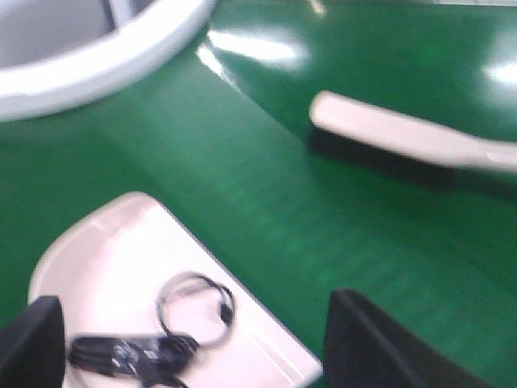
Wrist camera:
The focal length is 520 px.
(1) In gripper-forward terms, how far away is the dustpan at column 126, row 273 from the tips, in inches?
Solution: The dustpan at column 126, row 273 is 12.4 in ahead.
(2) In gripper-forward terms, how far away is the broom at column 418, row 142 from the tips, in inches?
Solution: The broom at column 418, row 142 is 13.7 in ahead.
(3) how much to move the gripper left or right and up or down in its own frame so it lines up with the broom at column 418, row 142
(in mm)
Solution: The sideways and vertical offset from the gripper's axis to the broom at column 418, row 142 is 208 mm to the right and 55 mm down.
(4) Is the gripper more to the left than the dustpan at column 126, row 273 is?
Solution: No.
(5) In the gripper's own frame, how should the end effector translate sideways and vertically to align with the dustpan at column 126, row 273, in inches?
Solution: You'd move 2.3 in to the left and 6.6 in down.
